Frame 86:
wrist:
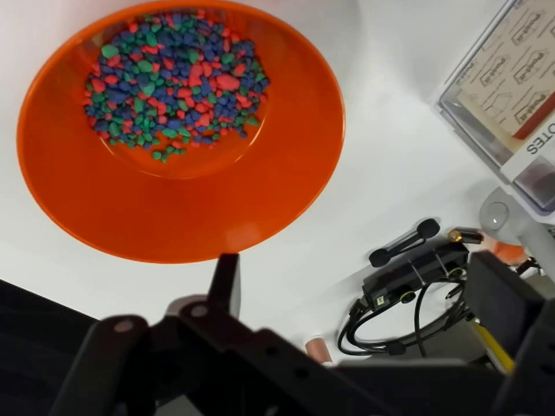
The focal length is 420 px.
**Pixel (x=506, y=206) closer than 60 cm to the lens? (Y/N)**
Y

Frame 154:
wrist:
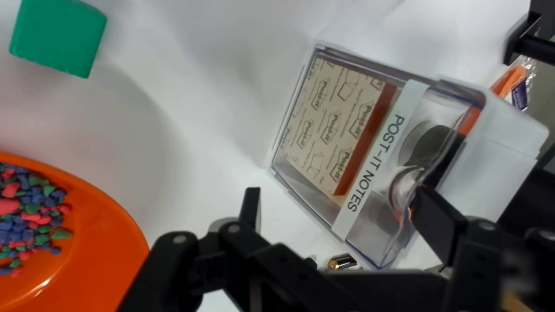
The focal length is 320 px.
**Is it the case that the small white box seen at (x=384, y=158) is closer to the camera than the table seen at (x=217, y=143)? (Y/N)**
Y

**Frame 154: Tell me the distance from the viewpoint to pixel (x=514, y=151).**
It's 19.3 cm away.

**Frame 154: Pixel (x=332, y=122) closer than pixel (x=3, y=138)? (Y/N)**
N

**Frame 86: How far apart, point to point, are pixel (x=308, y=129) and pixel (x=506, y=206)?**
Around 27.1 cm.

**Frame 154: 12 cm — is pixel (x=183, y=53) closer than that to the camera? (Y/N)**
N

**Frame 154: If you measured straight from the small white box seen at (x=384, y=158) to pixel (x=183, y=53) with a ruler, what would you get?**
Best guess: 13.5 cm.

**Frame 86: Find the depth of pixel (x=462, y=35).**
Estimated at 30.8 cm.

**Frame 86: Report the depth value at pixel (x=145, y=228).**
Looks like 28.4 cm.

